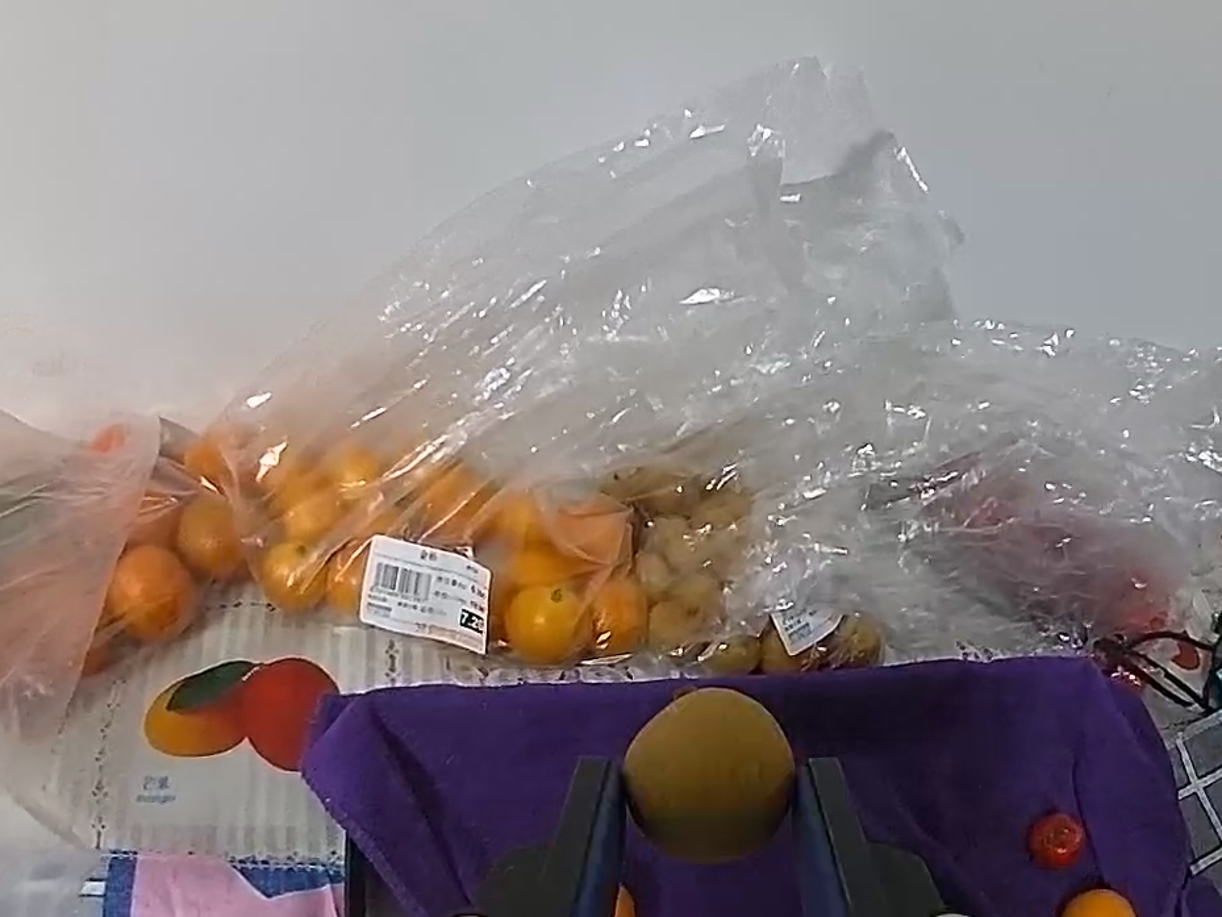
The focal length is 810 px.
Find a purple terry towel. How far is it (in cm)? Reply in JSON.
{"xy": [438, 776], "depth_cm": 26.4}
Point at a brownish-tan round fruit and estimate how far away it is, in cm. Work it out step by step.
Location: (708, 770)
Endpoints: (646, 832), (776, 723)
Span in pixels = √((776 - 646)² + (832 - 723)²) = 170 px
Physical span ≈ 2.4 cm
Depth = focal length × physical span / span in pixels = 810 × 2.4 / 170 = 11.4 cm
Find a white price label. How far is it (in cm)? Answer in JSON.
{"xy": [416, 592], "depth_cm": 30.4}
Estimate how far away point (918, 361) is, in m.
0.298
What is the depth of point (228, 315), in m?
0.295
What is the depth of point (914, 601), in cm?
34.1
